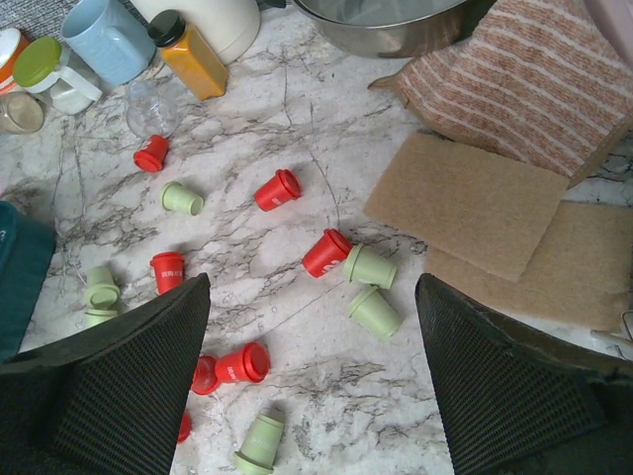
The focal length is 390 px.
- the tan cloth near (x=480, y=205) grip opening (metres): 0.096
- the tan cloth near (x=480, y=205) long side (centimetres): 14.8
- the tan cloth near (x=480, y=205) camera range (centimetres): 33.2
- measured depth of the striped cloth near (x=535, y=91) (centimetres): 31.9
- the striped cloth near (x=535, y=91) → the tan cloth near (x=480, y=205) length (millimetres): 103
